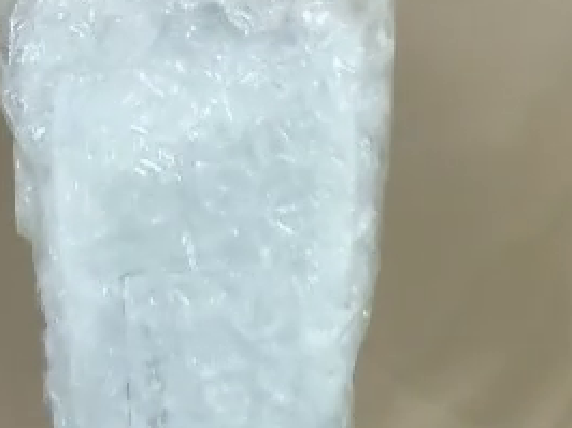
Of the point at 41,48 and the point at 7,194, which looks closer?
the point at 41,48

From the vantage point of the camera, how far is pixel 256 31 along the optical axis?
0.106 m

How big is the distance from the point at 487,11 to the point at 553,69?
0.023 metres

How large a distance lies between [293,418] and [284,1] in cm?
6.9

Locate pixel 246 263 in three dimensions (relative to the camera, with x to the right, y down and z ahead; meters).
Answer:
(-0.006, 0.008, 0.119)

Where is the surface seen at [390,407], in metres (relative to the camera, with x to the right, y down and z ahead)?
(0.031, 0.056, 0.221)

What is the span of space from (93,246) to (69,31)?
0.033 metres

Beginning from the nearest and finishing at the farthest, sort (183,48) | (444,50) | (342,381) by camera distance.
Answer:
(183,48), (342,381), (444,50)

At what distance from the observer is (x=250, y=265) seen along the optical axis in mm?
120

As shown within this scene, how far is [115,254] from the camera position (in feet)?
0.385

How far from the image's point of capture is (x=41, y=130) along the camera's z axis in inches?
4.37

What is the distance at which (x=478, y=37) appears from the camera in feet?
0.610

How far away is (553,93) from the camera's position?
0.192 m

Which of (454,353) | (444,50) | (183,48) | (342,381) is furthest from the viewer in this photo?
(454,353)

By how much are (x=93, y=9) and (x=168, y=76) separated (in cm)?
1.4

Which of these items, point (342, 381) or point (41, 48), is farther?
point (342, 381)

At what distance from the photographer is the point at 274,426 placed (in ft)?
0.429

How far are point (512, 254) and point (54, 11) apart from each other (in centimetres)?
14.5

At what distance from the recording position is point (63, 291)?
0.394 ft

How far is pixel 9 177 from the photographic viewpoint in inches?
7.46

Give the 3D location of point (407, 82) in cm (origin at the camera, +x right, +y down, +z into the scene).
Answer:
(3.0, -3.2, 18.9)

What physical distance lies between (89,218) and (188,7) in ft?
0.115
